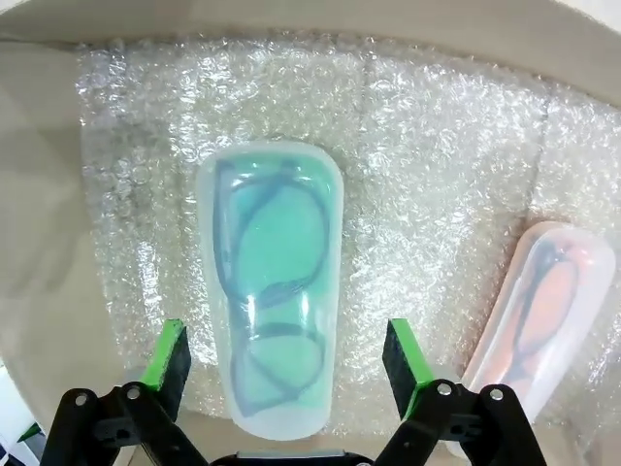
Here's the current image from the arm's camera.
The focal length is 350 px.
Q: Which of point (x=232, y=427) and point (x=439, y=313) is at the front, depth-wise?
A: Point (x=439, y=313)
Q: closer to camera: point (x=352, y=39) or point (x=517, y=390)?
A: Point (x=352, y=39)
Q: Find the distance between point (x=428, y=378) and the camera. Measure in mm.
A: About 101 millimeters
